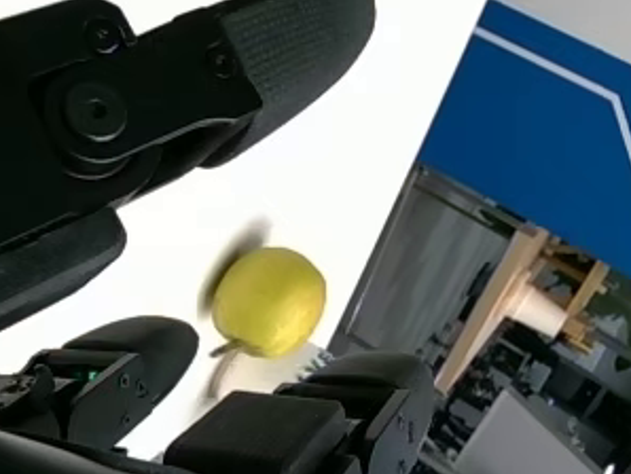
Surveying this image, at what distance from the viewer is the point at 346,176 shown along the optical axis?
622 mm

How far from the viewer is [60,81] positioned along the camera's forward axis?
0.083 meters

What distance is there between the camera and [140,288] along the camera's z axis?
0.423 meters

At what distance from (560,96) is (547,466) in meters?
0.865

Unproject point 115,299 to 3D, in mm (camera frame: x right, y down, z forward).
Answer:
(-98, 31, 403)

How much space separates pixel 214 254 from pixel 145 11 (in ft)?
0.717

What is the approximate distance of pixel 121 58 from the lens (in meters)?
0.088

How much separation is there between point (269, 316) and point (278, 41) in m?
0.433

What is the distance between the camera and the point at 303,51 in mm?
104

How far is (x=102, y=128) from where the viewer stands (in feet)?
0.275

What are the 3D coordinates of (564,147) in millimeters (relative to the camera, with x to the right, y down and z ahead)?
(356, -129, 1227)

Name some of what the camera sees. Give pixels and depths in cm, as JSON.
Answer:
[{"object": "apple", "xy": [265, 297], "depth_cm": 52.5}]

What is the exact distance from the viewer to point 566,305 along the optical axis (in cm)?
184.2

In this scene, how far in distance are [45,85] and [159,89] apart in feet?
0.039

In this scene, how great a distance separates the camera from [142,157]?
8.9 cm
